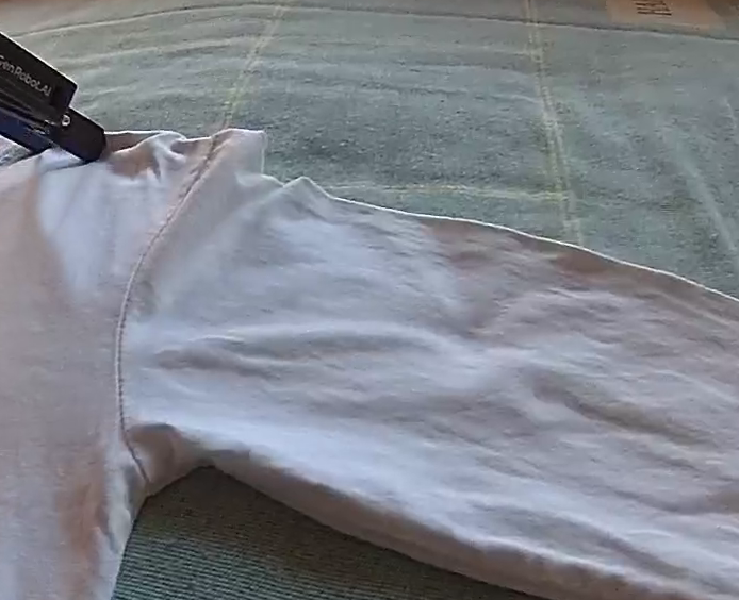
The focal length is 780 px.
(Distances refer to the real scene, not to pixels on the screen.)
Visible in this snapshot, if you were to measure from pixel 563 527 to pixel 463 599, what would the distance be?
3.5 centimetres

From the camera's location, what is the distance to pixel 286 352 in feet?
0.848

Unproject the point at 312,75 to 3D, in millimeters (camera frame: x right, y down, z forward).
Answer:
(-29, -122, 415)

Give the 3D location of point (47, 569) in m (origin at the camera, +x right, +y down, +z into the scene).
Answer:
(-0.091, 0.074, 0.201)

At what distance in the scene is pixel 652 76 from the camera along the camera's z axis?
41.7 centimetres

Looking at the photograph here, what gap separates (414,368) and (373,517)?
6.0cm

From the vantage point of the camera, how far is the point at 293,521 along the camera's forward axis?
0.216 meters

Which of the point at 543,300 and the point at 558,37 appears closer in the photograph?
the point at 543,300

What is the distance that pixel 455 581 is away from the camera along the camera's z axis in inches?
7.95

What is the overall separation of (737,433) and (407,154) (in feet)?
0.628

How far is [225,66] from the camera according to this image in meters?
0.432

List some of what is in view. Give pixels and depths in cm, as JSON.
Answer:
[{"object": "green checked bedspread", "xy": [655, 134], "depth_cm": 37.0}]

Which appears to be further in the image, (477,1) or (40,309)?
(477,1)

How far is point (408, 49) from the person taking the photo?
0.442 m

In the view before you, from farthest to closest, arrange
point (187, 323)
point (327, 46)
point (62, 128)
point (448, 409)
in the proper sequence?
1. point (327, 46)
2. point (62, 128)
3. point (187, 323)
4. point (448, 409)

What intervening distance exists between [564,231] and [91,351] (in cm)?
18.7

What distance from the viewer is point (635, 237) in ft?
1.016

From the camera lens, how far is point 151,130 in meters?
0.381
